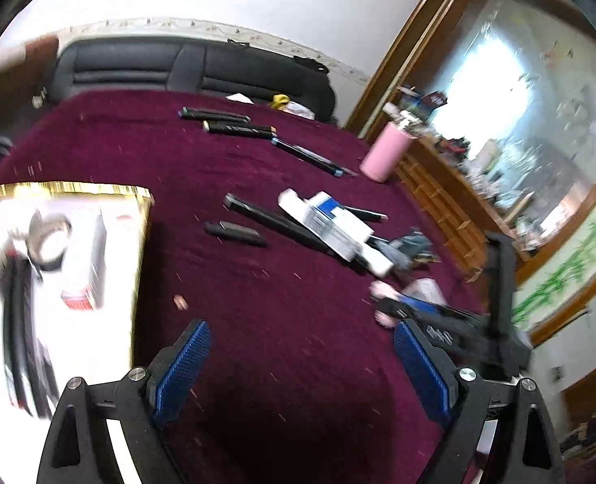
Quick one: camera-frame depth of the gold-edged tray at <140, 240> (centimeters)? 17.3 centimeters.
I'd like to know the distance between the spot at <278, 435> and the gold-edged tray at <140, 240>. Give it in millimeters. 188 millimeters.
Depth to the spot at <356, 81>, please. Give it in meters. 1.544 meters.
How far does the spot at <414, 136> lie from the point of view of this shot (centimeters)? 46.6 centimeters.
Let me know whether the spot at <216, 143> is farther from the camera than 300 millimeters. Yes.
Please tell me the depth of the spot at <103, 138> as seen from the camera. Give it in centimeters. 27.8 centimeters.
